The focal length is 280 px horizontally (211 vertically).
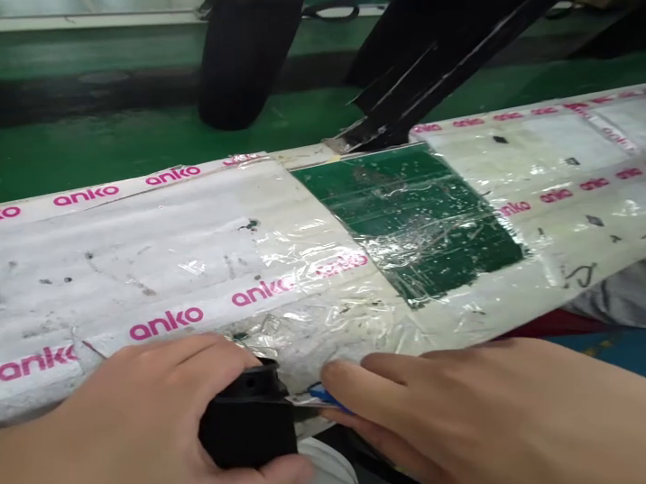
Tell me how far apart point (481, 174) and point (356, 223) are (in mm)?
233

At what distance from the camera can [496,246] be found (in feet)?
1.485

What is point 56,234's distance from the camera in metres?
0.182

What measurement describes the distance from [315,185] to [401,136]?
0.489 feet

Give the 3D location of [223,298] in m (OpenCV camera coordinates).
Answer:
(-0.083, 0.067, 0.241)

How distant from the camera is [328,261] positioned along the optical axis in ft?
1.045

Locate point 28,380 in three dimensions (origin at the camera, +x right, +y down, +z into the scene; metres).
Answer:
(-0.201, 0.136, 0.134)

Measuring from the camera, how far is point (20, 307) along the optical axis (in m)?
0.149

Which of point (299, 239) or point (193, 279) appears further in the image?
point (299, 239)

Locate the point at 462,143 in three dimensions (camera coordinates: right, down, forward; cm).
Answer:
(17.9, -18.6, 53.8)

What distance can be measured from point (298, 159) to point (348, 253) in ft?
0.559

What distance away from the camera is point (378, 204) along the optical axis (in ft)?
1.310

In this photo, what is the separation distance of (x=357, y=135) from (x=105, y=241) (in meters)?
0.353

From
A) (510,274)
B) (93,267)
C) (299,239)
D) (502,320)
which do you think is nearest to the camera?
(93,267)

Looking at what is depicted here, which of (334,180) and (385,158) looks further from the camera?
(385,158)

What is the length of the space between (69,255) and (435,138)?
530 mm

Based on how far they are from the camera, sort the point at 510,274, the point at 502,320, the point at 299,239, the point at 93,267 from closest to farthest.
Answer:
the point at 93,267, the point at 299,239, the point at 502,320, the point at 510,274

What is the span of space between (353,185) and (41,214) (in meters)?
0.353

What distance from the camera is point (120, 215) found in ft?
0.724

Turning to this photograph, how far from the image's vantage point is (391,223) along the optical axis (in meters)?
0.394

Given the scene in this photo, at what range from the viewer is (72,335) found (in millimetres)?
161

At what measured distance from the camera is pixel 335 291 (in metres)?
0.305

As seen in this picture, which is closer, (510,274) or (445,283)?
(445,283)
